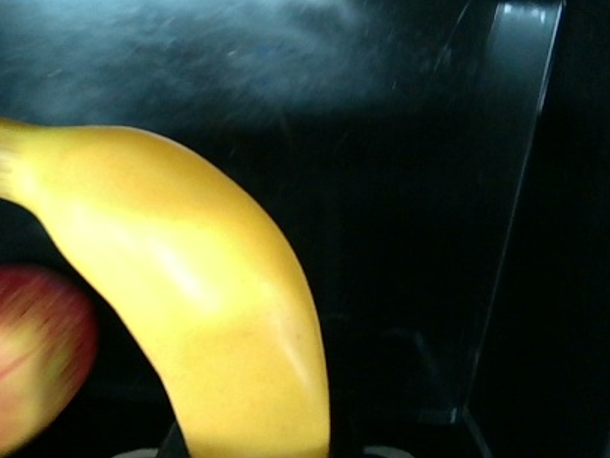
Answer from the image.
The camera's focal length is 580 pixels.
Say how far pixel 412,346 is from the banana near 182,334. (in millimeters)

192

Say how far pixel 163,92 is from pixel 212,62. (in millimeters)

25

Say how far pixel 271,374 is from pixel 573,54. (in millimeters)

188

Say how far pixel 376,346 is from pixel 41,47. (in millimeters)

203

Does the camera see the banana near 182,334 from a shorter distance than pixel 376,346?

yes

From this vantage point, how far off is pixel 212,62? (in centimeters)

24.1

